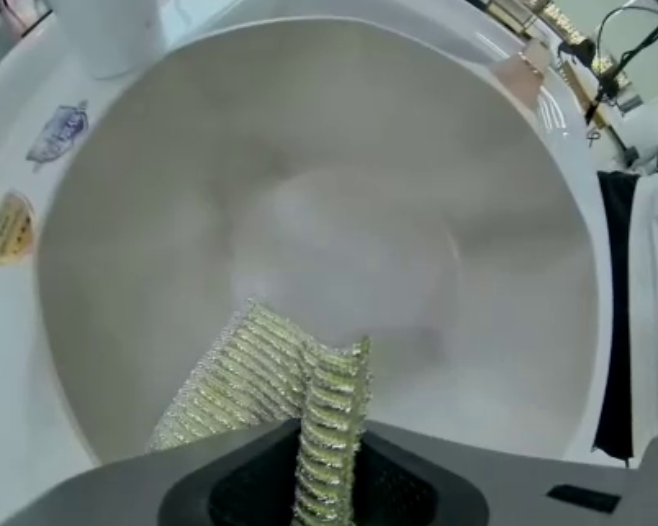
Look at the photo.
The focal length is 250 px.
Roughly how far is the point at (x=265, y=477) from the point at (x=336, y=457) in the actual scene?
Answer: about 2.6 centimeters
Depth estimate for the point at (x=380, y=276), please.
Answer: about 19.5 centimeters
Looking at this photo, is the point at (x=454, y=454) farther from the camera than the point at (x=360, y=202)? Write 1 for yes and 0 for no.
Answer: 0
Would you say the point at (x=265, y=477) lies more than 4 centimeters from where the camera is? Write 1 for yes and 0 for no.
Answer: 1
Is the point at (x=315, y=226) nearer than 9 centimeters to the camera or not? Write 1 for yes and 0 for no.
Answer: 0
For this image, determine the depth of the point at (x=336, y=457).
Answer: about 7.1 centimeters
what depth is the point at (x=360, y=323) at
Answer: about 18.5 centimeters
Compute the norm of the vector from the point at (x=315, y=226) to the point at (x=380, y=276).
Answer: about 6.4 centimeters
